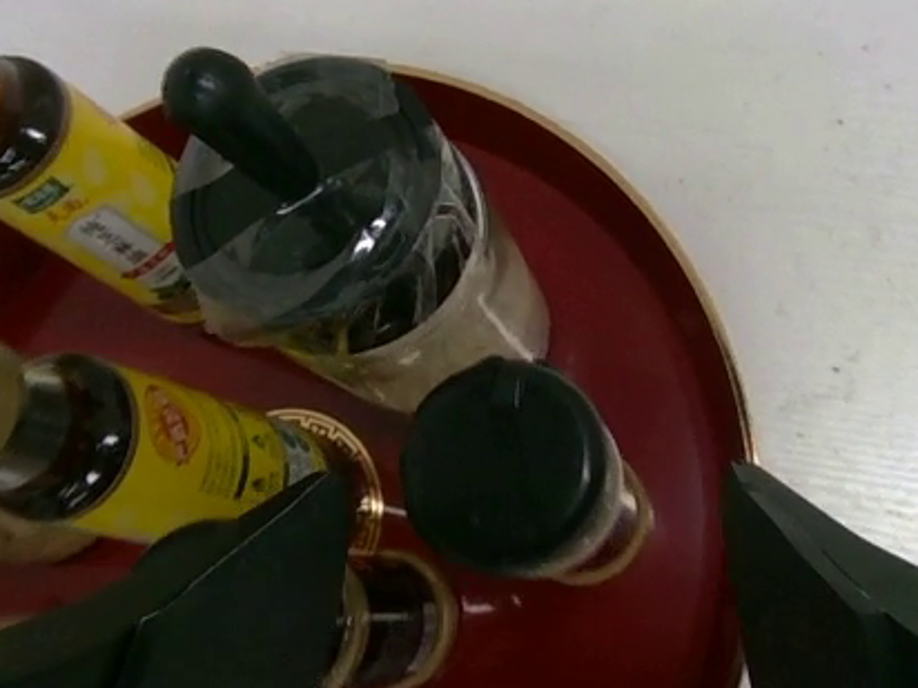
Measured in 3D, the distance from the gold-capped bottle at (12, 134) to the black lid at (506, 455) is 141 millimeters.
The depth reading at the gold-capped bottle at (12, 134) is 200 millimeters.
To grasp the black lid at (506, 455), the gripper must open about 39 millimeters.
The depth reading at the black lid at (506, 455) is 163 millimeters.
